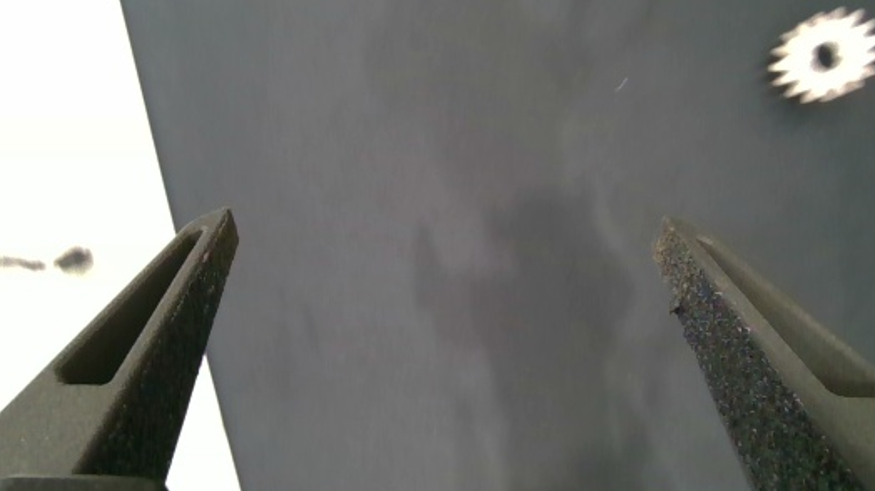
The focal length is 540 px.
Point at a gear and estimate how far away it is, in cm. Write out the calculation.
Pixel: (829, 54)
Edges: (812, 18), (844, 95)
Apparent size = √((844 − 812)² + (95 − 18)²) = 83 px
Real size ≈ 4.2 cm
Depth = focal length × real size ÷ apparent size = 540 × 4.2 ÷ 83 = 27.3 cm
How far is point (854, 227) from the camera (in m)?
0.295
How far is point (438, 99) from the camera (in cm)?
34.1
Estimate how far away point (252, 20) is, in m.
0.362
